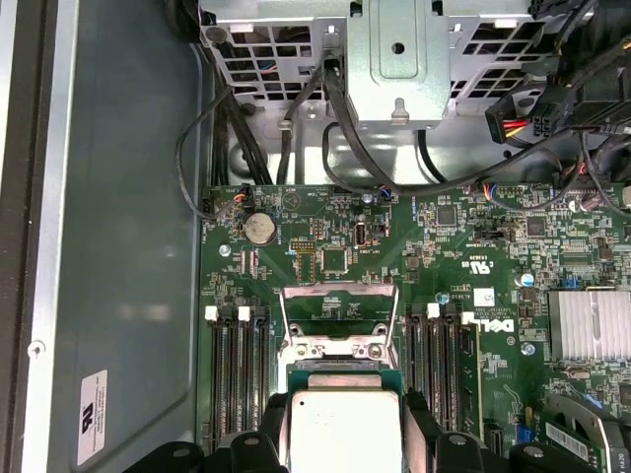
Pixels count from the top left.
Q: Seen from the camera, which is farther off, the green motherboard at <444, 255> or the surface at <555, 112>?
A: The green motherboard at <444, 255>.
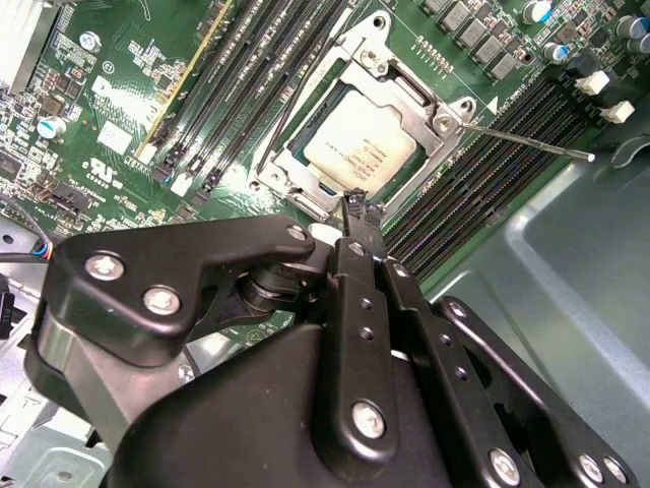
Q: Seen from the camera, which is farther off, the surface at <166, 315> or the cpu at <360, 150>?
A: The cpu at <360, 150>.
